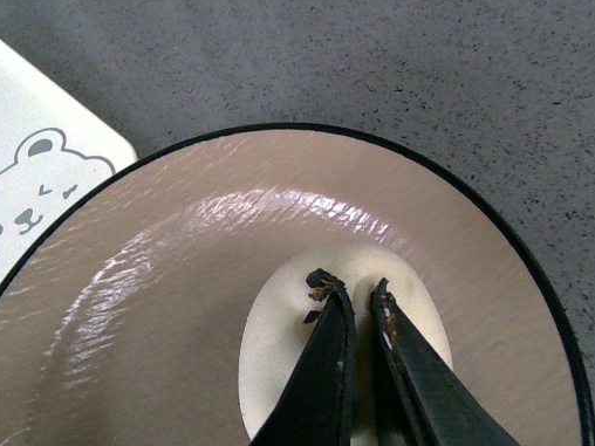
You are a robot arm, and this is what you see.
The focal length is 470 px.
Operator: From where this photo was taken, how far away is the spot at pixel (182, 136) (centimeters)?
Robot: around 28.8 centimeters
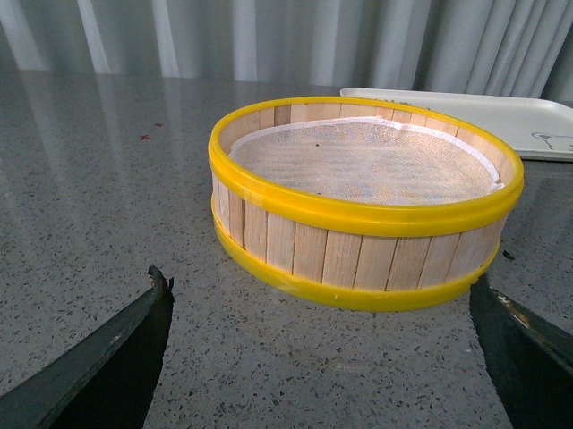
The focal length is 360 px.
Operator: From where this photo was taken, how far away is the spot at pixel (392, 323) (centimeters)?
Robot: around 20.0 centimeters
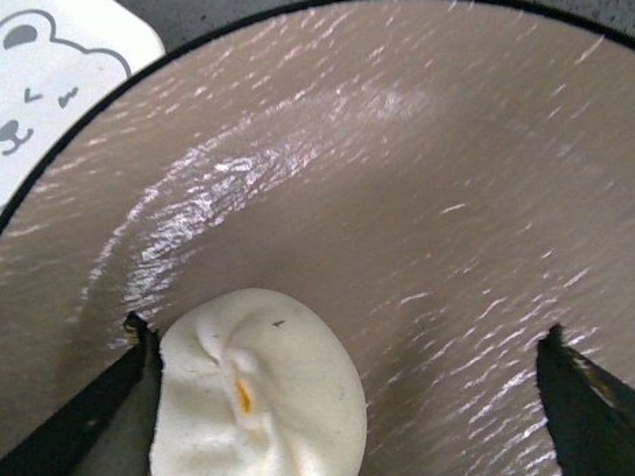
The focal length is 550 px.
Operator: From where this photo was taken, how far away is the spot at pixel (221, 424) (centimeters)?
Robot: around 11.4 centimeters
